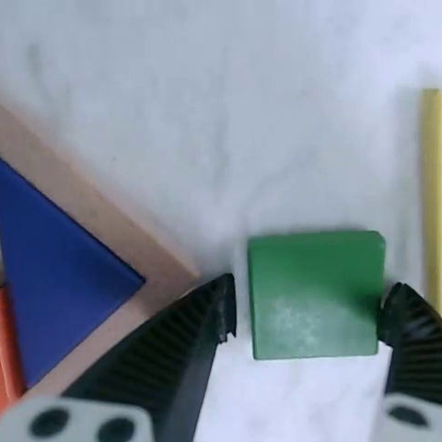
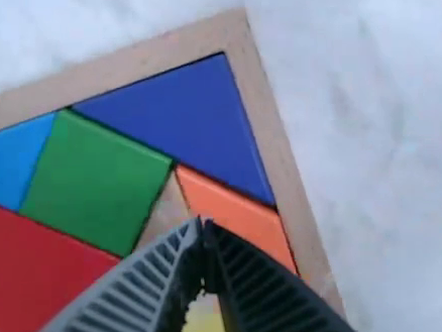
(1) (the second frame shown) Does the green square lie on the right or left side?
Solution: Left
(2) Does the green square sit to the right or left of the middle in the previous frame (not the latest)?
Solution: Right
